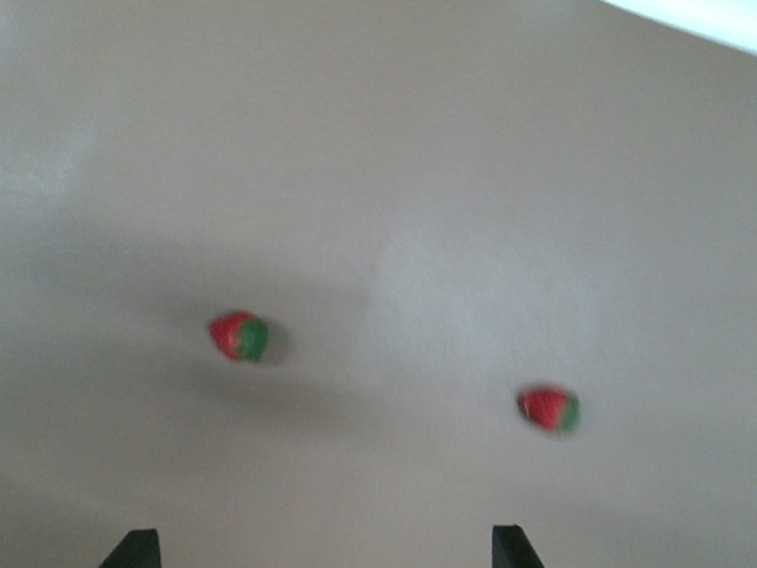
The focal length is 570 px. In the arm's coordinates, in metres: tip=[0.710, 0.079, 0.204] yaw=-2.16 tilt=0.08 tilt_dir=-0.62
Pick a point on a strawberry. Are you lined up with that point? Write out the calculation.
Strawberry: pixel (551, 407)
Where the gripper would land: (344, 411)
Gap right in the picture ≈ 0.133 m
Gap up in the picture ≈ 0.005 m
Picture right, in the arm's axes = (cos(yaw), sin(yaw)) = (cos(-2.16), sin(-2.16)) = (-0.556, -0.831)
Picture up, in the arm's axes = (-sin(yaw), cos(yaw)) = (0.831, -0.556)
Move = gap right × picture right + gap up × picture up = 0.133 × (-0.556, -0.831) + 0.005 × (0.831, -0.556) = (-0.070, -0.113) m
New position = tip + move = (0.710, 0.079) + (-0.070, -0.113) = (0.640, -0.034) m
Distance to move = √((-0.070)² + (-0.113)²) = 0.133 m
Lined up (within 0.02 m)? 0.133 ≥ 0.02, so no
